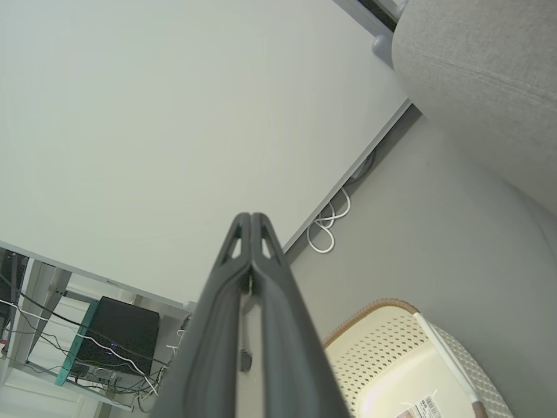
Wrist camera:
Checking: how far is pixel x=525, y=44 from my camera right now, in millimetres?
Maybe 206 mm.
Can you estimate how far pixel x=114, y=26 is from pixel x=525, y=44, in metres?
About 0.642 m apart.
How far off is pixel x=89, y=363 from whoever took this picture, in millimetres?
About 1535 mm from the camera.
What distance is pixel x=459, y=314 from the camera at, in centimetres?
The camera is 49.9 cm from pixel x=459, y=314.
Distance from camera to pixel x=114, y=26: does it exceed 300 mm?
Yes.
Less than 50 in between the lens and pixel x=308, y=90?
Yes.
